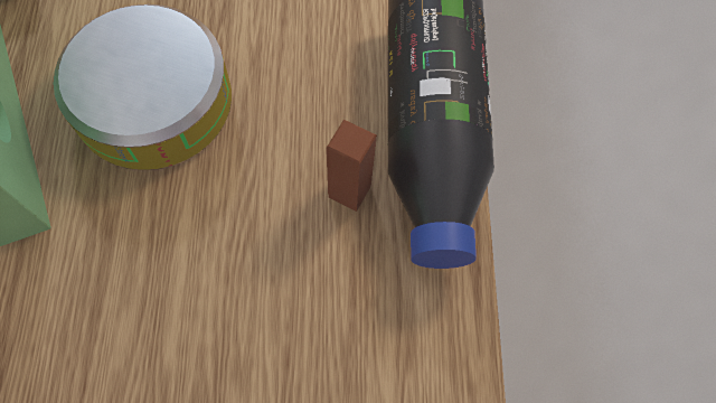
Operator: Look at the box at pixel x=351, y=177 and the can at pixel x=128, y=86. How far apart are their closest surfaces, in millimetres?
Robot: 68 mm
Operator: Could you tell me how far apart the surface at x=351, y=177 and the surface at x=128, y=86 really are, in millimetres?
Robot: 122 mm
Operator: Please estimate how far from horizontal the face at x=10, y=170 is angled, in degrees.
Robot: 90 degrees
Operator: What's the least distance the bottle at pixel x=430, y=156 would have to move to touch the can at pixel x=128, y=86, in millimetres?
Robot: 84 mm
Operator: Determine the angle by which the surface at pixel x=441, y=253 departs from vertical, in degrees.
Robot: 2 degrees
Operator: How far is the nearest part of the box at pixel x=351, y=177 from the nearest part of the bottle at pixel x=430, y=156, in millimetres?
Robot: 7 mm
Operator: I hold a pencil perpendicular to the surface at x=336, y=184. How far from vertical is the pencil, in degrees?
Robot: 90 degrees
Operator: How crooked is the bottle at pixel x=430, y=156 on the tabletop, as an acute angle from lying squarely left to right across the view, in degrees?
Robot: 89 degrees
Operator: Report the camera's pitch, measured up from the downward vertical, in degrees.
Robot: 22 degrees
